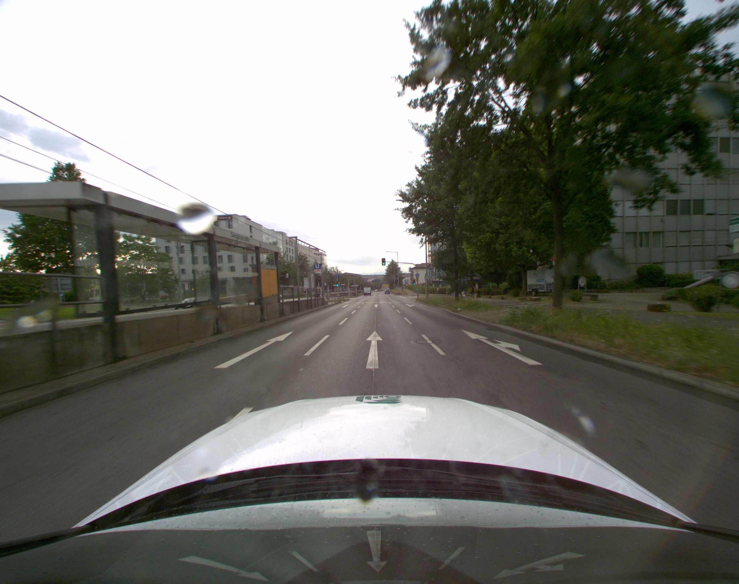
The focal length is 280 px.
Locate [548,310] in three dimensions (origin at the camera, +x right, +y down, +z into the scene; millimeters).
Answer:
(5767, 658, 9157)

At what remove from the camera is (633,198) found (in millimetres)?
6960

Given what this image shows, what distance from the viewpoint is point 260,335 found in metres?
9.36

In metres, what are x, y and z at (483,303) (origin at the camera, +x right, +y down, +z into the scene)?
(7.28, 0.89, 18.46)

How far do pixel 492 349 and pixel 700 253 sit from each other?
40714 mm

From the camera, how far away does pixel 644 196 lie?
7.11 m

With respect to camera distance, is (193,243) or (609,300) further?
(609,300)

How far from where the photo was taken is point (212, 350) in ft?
23.6

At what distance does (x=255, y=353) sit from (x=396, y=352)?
11.3 feet

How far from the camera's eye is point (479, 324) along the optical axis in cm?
1162

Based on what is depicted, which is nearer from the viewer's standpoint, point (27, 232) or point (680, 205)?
point (27, 232)

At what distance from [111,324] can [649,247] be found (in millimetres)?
42675

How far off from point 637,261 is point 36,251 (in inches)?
2217

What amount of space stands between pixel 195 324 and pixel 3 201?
432 centimetres

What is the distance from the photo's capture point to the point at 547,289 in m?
25.0

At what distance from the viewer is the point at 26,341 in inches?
168

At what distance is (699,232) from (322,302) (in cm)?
4156

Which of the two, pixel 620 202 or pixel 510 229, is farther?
pixel 510 229

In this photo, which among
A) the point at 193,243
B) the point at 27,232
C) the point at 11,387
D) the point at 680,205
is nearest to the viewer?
the point at 11,387

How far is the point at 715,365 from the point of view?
4.20m

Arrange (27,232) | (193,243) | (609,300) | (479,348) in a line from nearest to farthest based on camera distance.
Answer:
(479,348), (193,243), (609,300), (27,232)

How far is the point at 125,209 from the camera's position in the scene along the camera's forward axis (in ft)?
19.5

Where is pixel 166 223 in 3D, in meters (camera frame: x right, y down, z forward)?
(-5.36, -1.71, 7.14)
